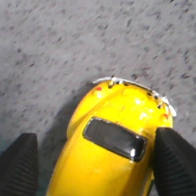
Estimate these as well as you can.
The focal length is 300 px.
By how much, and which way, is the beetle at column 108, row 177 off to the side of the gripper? Right by 0.2 centimetres
